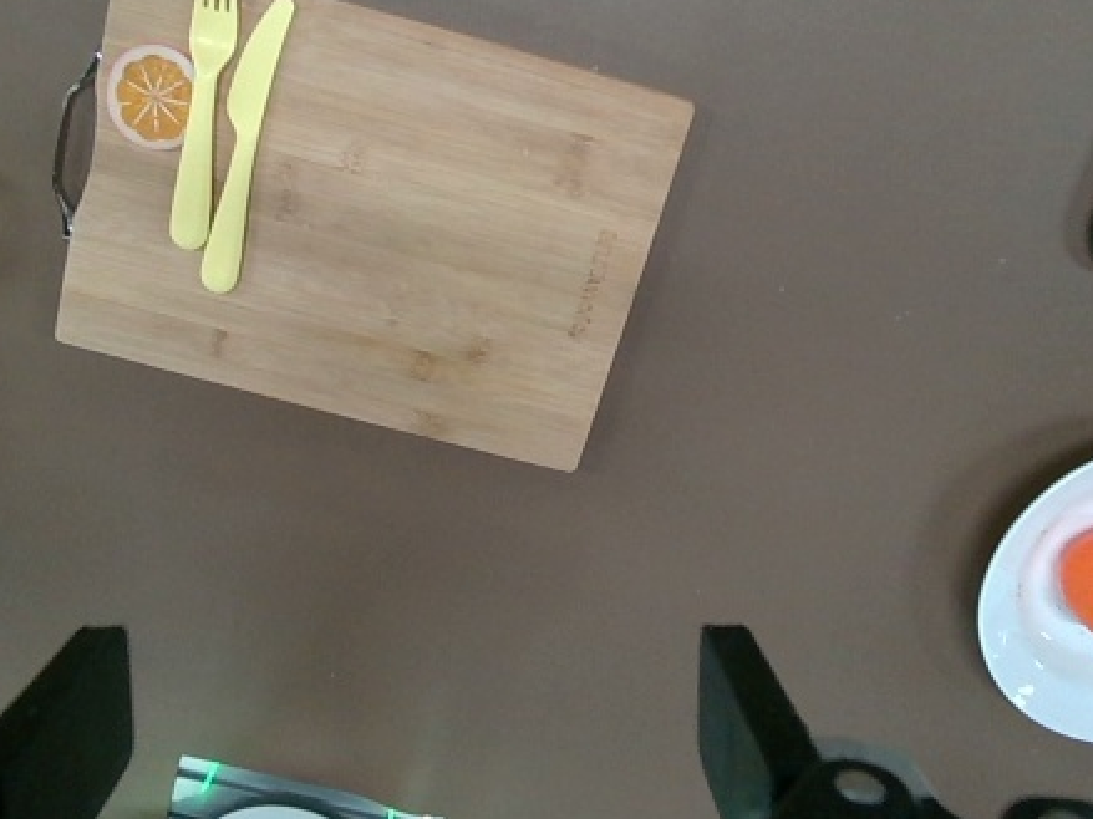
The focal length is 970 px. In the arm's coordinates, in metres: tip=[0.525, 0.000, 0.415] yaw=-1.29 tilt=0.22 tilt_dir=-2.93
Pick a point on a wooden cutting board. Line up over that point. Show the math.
Wooden cutting board: at (456, 202)
Spot straight below the gripper: (469, 177)
Gap right in the image ≈ -0.008 m
Gap up in the image ≈ -0.014 m
Image right, in the arm's axes = (cos(yaw), sin(yaw)) = (cos(-1.29), sin(-1.29)) = (0.277, -0.961)
Image up, in the arm's axes = (-sin(yaw), cos(yaw)) = (0.961, 0.277)
Move = gap right × image right + gap up × image up = -0.008 × (0.277, -0.961) + (-0.014) × (0.961, 0.277) = (-0.016, 0.004) m
New position = tip + move = (0.525, 0.000) + (-0.016, 0.004) = (0.509, 0.004) m
Distance to move = √((-0.016)² + 0.004²) = 0.016 m
Already lined up (within 0.02 m)? 0.016 < 0.02, so yes
